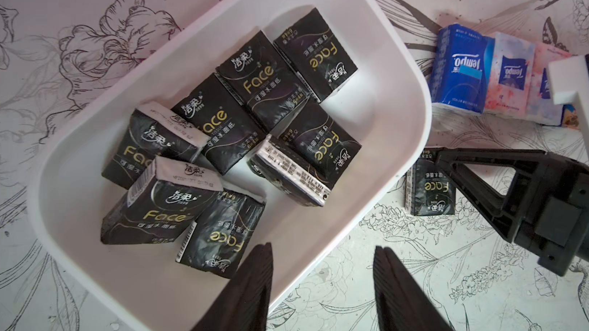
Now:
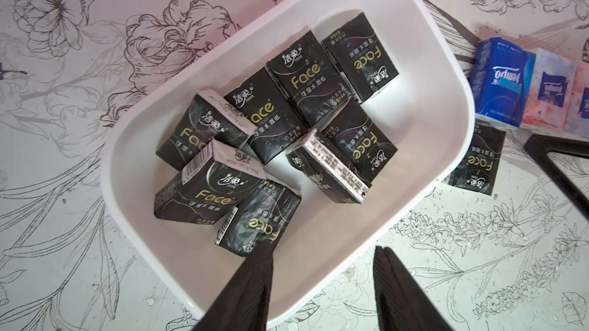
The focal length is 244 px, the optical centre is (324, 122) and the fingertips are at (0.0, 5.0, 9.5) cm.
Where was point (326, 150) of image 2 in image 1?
[282, 155]
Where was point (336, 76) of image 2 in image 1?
[291, 77]
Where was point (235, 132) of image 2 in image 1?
[183, 145]
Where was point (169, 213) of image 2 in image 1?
[117, 238]
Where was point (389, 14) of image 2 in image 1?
[340, 8]
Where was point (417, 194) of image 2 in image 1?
[380, 190]
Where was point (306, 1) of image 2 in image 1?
[248, 0]
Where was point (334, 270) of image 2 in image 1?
[302, 272]
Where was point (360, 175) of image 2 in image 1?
[322, 176]
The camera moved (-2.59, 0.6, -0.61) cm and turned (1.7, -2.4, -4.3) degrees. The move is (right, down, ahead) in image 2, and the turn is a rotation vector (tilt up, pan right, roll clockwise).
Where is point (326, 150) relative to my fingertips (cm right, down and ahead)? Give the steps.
In image 1: (282, 155)
Lens distortion: small
Without the rotation = (282, 155) rotated by (-1.7, 2.4, 4.3) degrees = (290, 159)
Shift in x = 290 - 326 = -36 px
Pixels from centre = 290 - 324 = -34 px
Depth = (focal length × move right - pixels from centre × move ahead) / shift = (244 × (-2.59) - (-34) × (-0.61)) / (-36) = (-631.96 - 20.74) / (-36) = -652.7 / (-36) = 18.1 cm
Right of the camera ≈ 0.1 cm
Down from the camera ≈ 1.9 cm
From the fingertips = (right, down, depth) - fingertips = (0.1, 1.9, 18.1) - (0.0, 5.0, 9.5) = (0.1, -3.1, 8.6) cm
Would closing now pinch that exact spot? no
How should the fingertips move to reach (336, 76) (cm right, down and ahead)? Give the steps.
In image 1: (291, 77)
Lens distortion: small
Without the rotation = (291, 77) rotated by (-1.7, 2.4, 4.3) degrees = (305, 83)
Shift in x = 305 - 336 = -31 px
Pixels from centre = 305 - 324 = -19 px
Depth = (focal length × move right - pixels from centre × move ahead) / shift = (244 × (-2.59) - (-19) × (-0.61)) / (-31) = (-631.96 - 11.59) / (-31) = -643.55 / (-31) = 20.8 cm
Right of the camera ≈ 1.0 cm
Down from the camera ≈ -3.7 cm
From the fingertips = (right, down, depth) - fingertips = (1.0, -3.7, 20.8) - (0.0, 5.0, 9.5) = (1.0, -8.7, 11.3) cm
Would closing now pinch that exact spot? no
